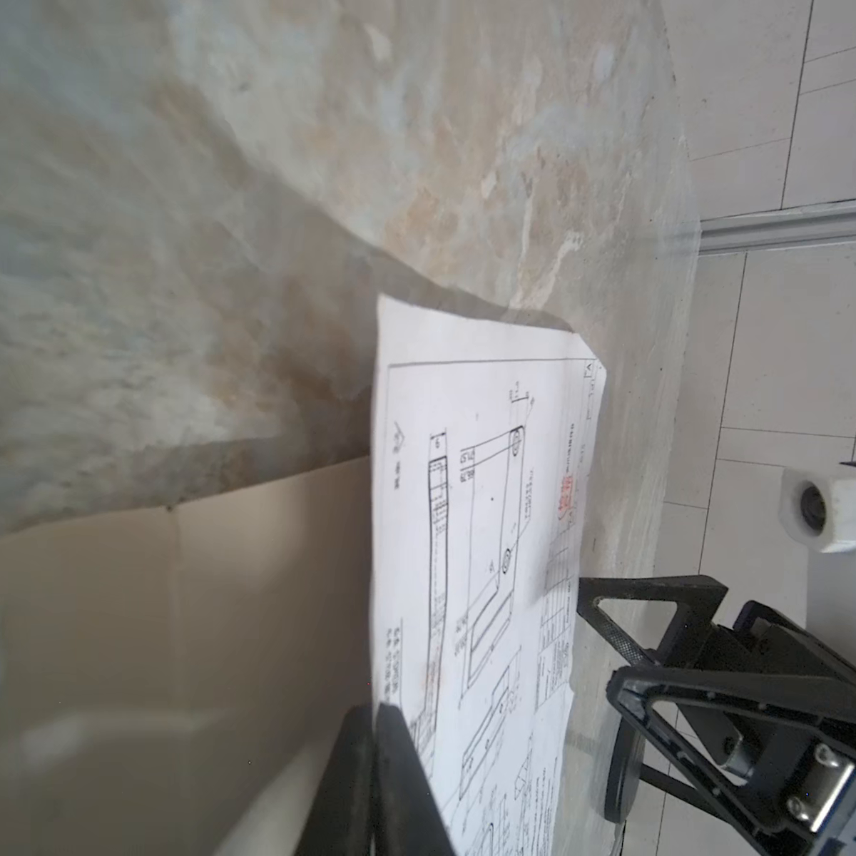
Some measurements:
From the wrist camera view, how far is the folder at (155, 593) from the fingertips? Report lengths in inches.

2.0in, roughly.

